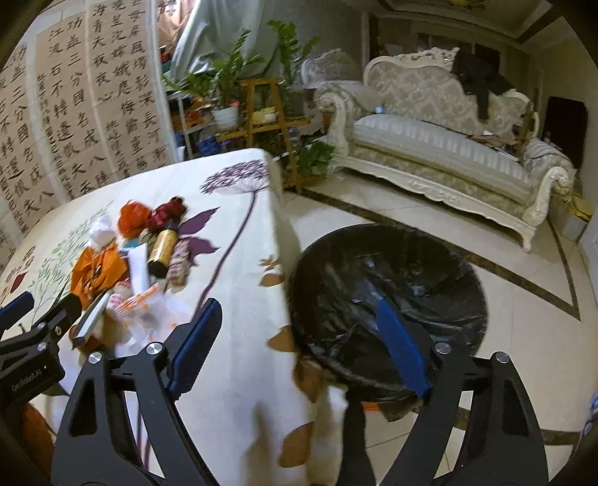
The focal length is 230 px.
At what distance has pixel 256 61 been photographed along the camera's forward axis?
3.422ft

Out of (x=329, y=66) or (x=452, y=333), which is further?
(x=329, y=66)

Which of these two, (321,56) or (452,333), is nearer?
(452,333)

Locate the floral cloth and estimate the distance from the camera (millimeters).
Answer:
(239, 284), 191 millimeters

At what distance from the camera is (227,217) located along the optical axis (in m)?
0.27

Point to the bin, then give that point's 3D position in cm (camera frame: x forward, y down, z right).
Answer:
(398,271), at (38.8, 5.6, 17.9)

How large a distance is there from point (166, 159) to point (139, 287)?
108.4 cm

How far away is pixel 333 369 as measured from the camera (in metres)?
0.20

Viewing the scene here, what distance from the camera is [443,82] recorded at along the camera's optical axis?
4.174 ft

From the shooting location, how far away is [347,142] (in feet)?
4.91

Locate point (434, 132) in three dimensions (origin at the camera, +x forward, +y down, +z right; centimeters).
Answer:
(114.9, -68.3, 84.1)

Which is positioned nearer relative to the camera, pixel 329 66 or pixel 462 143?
pixel 462 143

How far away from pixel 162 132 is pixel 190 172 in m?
0.80

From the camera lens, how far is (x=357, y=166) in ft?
5.06

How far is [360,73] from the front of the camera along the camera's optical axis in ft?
10.20

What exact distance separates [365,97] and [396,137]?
0.51 m

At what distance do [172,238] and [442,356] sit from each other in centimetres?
24.8

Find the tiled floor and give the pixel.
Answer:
(523, 337)

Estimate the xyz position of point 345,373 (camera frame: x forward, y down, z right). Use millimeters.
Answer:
(189, 124, 43)

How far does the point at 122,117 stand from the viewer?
697mm
